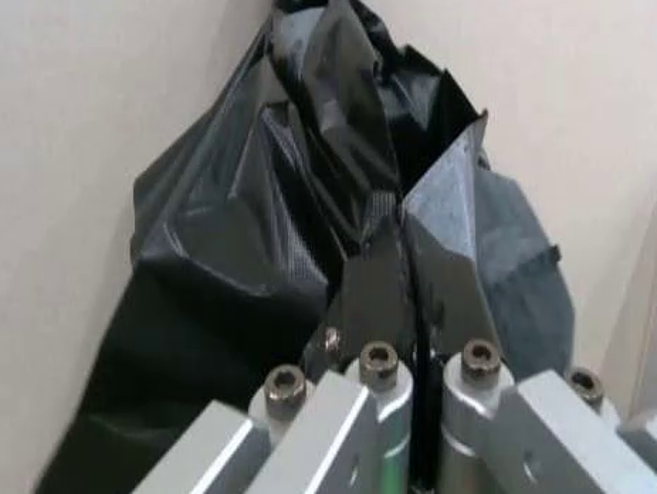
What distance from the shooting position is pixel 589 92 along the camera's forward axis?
466 millimetres

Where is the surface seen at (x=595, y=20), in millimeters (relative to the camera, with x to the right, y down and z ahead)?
(272, -172, 445)

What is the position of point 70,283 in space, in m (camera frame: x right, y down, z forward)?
(-0.169, 0.018, 0.315)

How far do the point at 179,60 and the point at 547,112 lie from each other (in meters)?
0.348

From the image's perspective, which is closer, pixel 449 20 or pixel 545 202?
pixel 449 20

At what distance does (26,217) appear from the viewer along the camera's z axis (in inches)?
11.65

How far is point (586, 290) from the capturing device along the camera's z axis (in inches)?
21.31

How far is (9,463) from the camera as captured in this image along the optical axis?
0.326 meters

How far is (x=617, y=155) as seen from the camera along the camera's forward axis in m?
0.508

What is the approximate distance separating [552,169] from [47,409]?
476 millimetres

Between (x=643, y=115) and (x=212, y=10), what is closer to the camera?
(x=212, y=10)

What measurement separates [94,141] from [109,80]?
0.031 m

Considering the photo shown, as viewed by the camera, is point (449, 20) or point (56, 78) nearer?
point (56, 78)

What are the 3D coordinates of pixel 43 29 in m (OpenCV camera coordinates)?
(-0.165, -0.095, 0.276)

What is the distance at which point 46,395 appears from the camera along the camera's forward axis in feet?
1.066

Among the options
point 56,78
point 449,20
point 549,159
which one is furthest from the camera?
point 549,159

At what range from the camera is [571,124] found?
466 millimetres

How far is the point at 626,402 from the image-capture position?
64.1 cm

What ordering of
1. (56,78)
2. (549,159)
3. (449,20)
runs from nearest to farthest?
(56,78)
(449,20)
(549,159)

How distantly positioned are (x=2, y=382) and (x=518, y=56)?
45.1 centimetres

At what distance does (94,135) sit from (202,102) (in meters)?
0.068

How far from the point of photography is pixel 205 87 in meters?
0.318

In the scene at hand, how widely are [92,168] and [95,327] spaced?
0.084m
